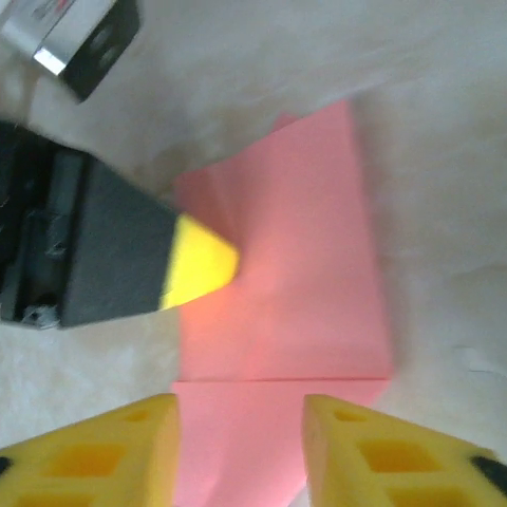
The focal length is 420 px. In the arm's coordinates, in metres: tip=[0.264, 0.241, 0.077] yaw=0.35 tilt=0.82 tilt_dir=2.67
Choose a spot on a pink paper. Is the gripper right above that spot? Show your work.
Pink paper: pixel (297, 330)
Spot straight below the gripper: (355, 374)
Error right in the image ≈ -0.023 m
Error up in the image ≈ 0.016 m
Image right, in the arm's axes = (cos(yaw), sin(yaw)) = (cos(0.35), sin(0.35)) = (0.939, 0.343)
Image up, in the arm's axes = (-sin(yaw), cos(yaw)) = (-0.343, 0.939)
Move = error right × image right + error up × image up = -0.023 × (0.939, 0.343) + 0.016 × (-0.343, 0.939) = (-0.027, 0.007) m
Goal = tip + move = (0.264, 0.241) + (-0.027, 0.007) = (0.237, 0.248) m
Length of the move = √((-0.027)² + 0.007²) = 0.028 m
Lined up (within 0.02 m)? 0.028 ≥ 0.02, so no
